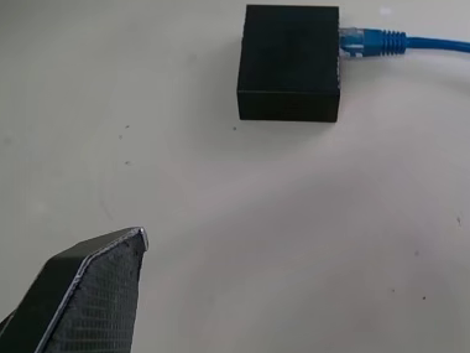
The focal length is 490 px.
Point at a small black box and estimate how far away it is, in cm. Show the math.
Pixel: (288, 78)
Edge pixels: (240, 63), (338, 63)
Size in pixels = 338 - 240 = 98 px
Actual size: about 4.1 cm
Depth = focal length * actual size / size in pixels = 490 * 4.1 / 98 = 20.5 cm
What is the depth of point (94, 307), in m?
0.07
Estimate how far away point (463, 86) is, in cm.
22.1
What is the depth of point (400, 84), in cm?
22.2
